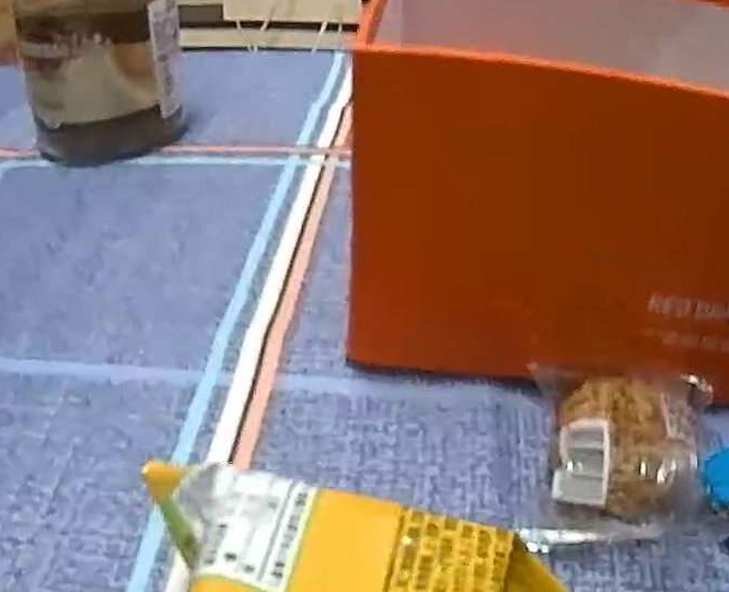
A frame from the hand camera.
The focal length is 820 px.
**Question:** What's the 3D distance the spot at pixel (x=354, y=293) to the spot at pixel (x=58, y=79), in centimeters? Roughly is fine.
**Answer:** Approximately 21 cm

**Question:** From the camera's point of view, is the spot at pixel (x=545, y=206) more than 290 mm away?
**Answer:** No

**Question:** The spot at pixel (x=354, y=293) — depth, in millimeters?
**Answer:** Approximately 243 mm

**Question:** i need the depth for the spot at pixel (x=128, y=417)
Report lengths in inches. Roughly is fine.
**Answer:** Approximately 9 in

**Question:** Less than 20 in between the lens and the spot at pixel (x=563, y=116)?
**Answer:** Yes

